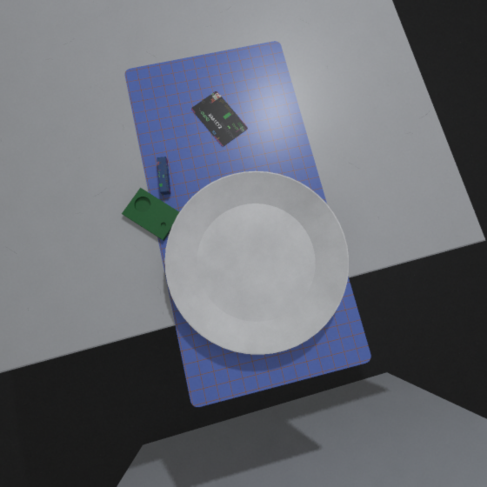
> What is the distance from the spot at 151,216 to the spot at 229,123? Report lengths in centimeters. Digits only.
19.9
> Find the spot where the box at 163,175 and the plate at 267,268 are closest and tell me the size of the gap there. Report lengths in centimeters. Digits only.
4.3
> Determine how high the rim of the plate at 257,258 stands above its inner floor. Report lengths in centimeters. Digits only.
2.8
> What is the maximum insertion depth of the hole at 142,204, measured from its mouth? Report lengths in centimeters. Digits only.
0.6
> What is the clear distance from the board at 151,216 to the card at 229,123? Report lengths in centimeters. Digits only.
12.9
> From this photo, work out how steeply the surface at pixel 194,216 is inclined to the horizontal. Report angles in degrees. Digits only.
34
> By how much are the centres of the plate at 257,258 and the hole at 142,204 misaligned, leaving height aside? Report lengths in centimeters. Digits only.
19.5
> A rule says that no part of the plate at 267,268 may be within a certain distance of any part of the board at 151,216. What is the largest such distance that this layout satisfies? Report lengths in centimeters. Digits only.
2.3
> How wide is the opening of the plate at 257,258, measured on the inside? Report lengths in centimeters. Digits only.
26.1
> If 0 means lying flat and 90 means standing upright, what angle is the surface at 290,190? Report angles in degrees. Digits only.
35
